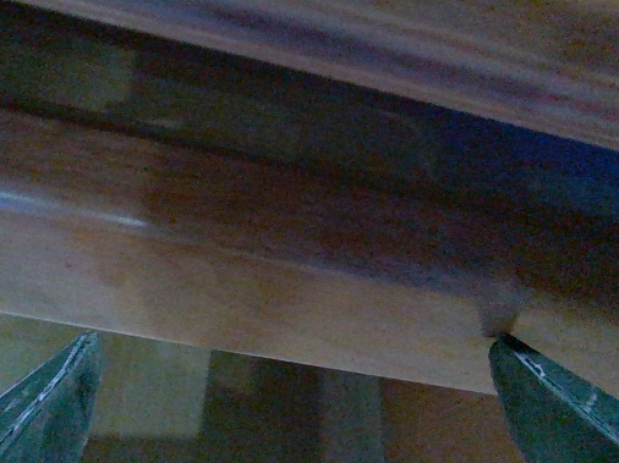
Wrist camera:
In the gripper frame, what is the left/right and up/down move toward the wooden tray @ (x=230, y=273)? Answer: left 1.2 cm / up 2.1 cm
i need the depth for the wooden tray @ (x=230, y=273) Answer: 8.7 cm
